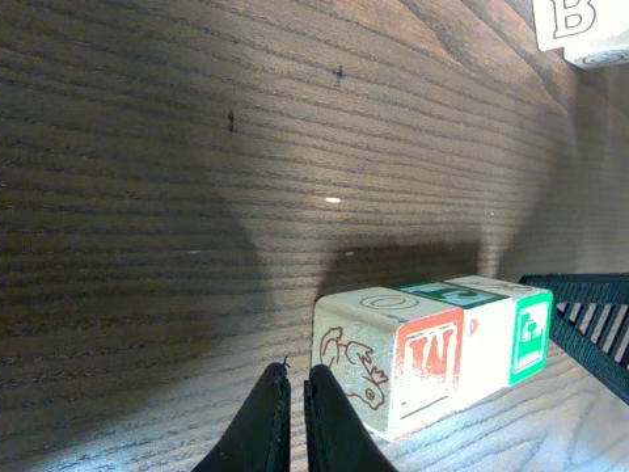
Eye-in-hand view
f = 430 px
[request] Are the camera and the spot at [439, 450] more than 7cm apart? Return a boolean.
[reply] True
